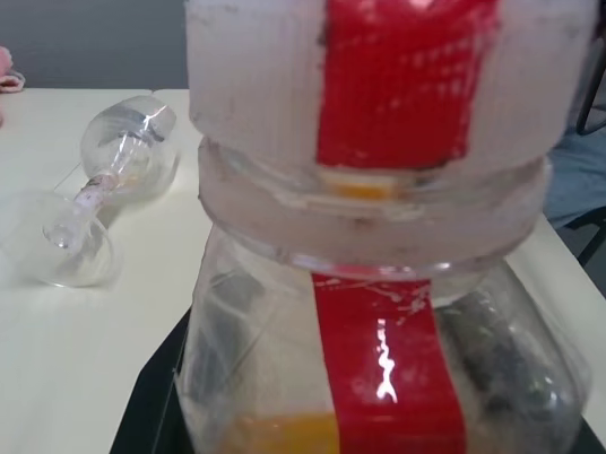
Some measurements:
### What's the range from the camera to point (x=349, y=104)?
Around 11.0 centimeters

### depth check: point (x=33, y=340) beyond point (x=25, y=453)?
Yes

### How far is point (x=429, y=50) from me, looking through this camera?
Around 11.8 centimeters

